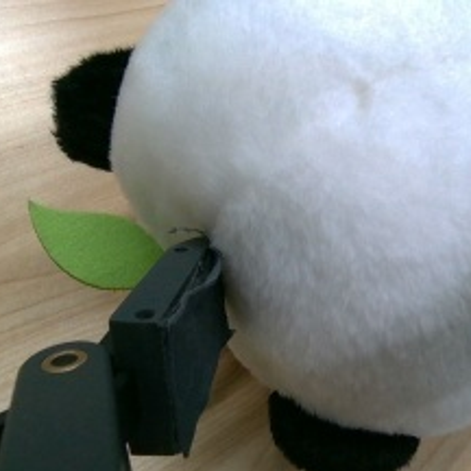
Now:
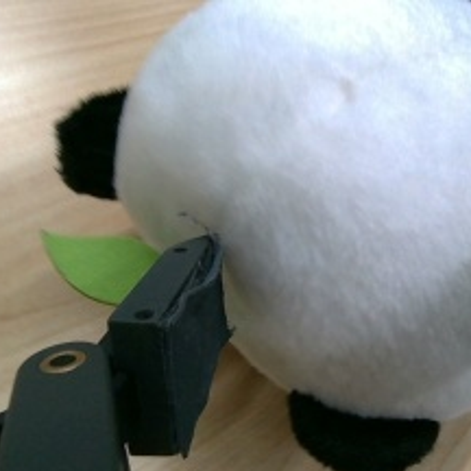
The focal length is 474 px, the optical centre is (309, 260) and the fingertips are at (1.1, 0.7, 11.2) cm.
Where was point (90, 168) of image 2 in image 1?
[86, 137]
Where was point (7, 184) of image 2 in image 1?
out of view
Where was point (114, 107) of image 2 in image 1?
[117, 71]
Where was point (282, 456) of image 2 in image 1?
[263, 441]
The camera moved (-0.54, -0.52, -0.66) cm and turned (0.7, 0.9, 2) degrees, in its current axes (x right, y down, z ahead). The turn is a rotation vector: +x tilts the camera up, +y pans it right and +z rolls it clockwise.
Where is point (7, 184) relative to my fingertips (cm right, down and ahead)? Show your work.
Match in image 1: out of view, so can't triangulate
Estimated depth: about 17.8 cm
Right of the camera: about -11.5 cm
Down from the camera: about -2.9 cm
Offset = (right, down, depth) - fingertips = (-11.5, -2.9, 17.8) - (1.1, 0.7, 11.2) = (-12.6, -3.6, 6.6) cm
Between the fingers? no
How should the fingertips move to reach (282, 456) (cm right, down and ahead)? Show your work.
Match in image 1: (263, 441)
Lens distortion: small
Without the rotation = (263, 441) rotated by (-0.7, -0.9, -2) degrees = (262, 450)
Shift in x = 262 - 282 = -20 px
Pixels from centre = 262 - 309 = -47 px
Depth = (focal length * move right - pixels from centre * move ahead) / shift = (474 * (-0.54) - (-47) * (-0.66)) / (-20) = (-255.96 - 31.02) / (-20) = -286.98 / (-20) = 14.3 cm
Right of the camera = (x - centre x) * depth / focal length = (282 - 309) * 14.3 / 474 = -0.8 cm
Down from the camera = (y - centre y) * depth / focal length = (456 - 260) * 14.3 / 474 = 5.9 cm
Offset = (right, down, depth) - fingertips = (-0.8, 5.9, 14.3) - (1.1, 0.7, 11.2) = (-1.9, 5.2, 3.1) cm
Between the fingers? no
